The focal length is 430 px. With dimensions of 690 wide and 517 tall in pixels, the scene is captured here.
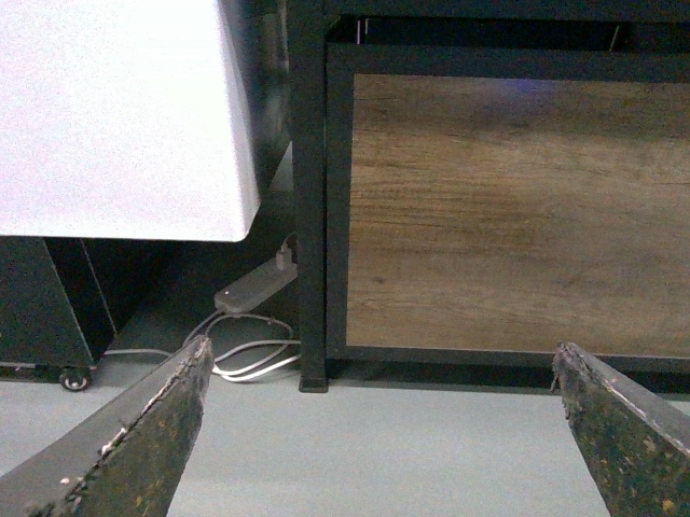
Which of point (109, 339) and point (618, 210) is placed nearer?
point (618, 210)

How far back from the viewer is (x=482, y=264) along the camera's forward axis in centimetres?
56.0

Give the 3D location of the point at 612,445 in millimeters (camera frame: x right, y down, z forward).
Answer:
(51, 35, 81)

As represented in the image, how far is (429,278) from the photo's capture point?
23.26 inches

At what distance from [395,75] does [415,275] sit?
26.1 cm

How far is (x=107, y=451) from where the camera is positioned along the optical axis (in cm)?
6.4

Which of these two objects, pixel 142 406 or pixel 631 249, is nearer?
pixel 142 406

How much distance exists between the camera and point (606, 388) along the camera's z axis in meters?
0.08

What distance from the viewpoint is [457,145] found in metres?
0.47

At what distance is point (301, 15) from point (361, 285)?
333 millimetres

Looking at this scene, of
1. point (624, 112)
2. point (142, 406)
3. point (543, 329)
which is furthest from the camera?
point (543, 329)

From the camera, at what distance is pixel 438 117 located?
456mm

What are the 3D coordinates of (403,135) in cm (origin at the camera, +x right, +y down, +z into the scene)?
(6.6, -14.2, 47.7)

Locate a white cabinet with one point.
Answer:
(120, 108)

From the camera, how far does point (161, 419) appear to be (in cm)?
7.7

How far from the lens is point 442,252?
56.2cm

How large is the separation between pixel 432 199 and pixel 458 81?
0.14 meters

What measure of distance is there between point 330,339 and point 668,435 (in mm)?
609
